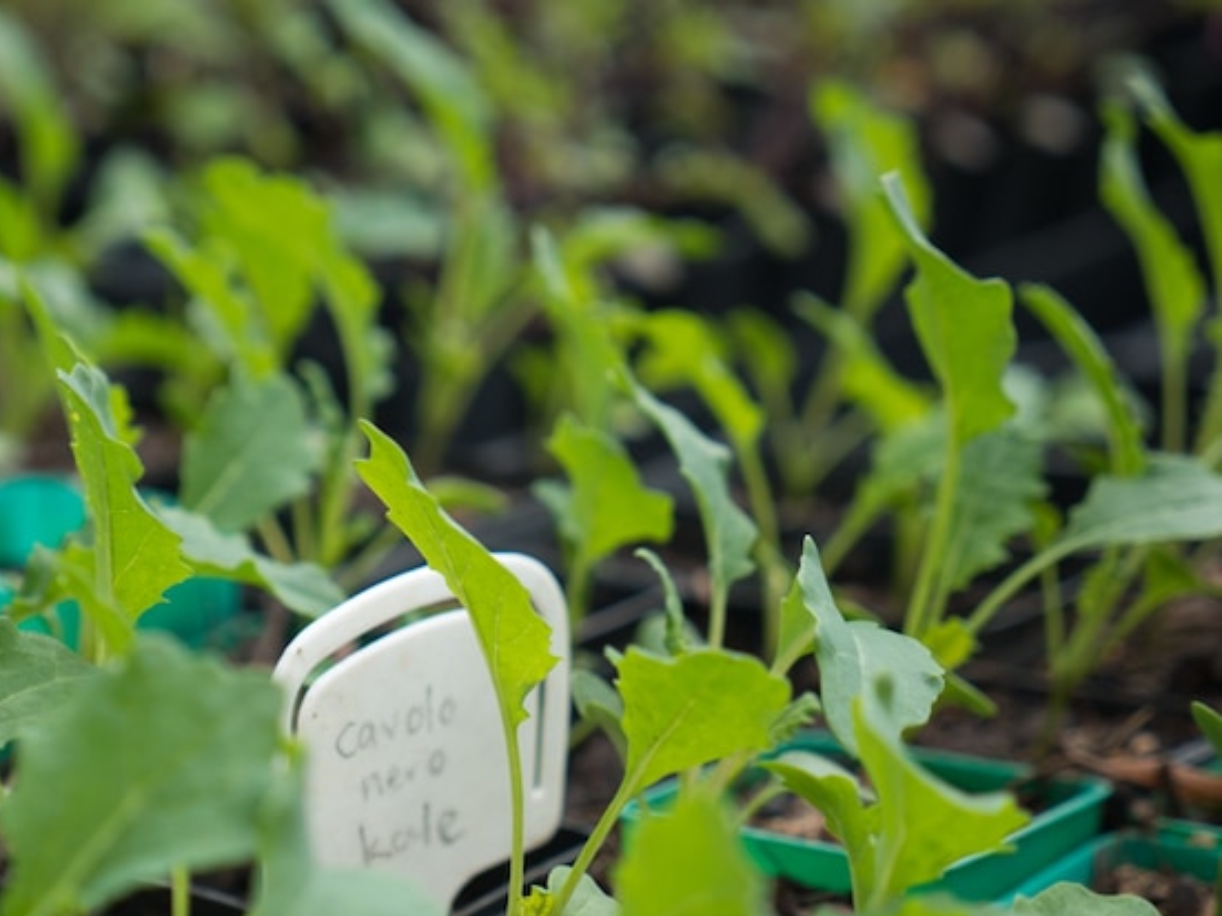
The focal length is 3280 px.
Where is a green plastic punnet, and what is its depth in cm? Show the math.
Position in the image: (956, 770)
Opposite edges: (628, 828), (1098, 823)
Size in pixels = √((1098 − 628)² + (828 − 823)²) = 470 px
Physical size ≈ 10.7 cm
Distance from the camera = focal length × physical size / size in pixels = 3280 × 10.7 / 470 = 74.7 cm
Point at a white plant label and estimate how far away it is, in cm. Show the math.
Position in the image: (420, 733)
Opposite edges: (398, 577), (446, 901)
Size in pixels = √((446 − 398)² + (901 − 577)²) = 328 px
Physical size ≈ 6.6 cm
Distance from the camera = focal length × physical size / size in pixels = 3280 × 6.6 / 328 = 66.0 cm
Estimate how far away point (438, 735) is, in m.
0.670
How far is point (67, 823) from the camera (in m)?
0.505
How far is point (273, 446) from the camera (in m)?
0.710
